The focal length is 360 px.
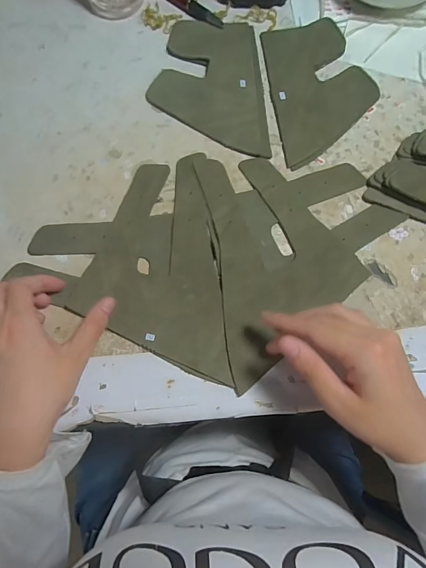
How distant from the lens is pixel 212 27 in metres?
0.38

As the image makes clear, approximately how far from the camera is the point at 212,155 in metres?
0.35

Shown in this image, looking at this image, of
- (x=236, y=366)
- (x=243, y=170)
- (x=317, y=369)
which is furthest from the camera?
(x=243, y=170)

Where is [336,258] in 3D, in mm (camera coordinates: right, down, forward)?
(112, -23, 329)

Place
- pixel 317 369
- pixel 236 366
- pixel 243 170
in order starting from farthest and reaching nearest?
1. pixel 243 170
2. pixel 236 366
3. pixel 317 369

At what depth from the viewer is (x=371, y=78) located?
0.38 metres

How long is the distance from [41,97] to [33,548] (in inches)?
15.23

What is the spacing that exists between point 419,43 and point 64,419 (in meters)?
0.51

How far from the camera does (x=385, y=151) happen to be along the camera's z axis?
364 millimetres

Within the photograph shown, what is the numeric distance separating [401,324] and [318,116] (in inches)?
8.50

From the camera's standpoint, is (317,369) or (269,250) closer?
(317,369)

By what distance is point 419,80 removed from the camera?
377 mm

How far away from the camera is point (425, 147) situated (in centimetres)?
34.0

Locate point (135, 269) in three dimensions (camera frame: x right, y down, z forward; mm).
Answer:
(-70, -13, 325)

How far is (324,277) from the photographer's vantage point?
12.83 inches

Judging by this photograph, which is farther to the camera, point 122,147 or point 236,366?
point 122,147

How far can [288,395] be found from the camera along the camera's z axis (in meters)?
0.31

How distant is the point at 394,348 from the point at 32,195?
331 millimetres

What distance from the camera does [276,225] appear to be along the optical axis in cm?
33.9

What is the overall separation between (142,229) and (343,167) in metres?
0.20

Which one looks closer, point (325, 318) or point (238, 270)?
point (325, 318)

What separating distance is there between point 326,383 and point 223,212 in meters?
0.18

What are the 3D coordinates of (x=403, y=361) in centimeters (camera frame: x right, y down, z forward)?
(12.6, 5.2, 23.9)
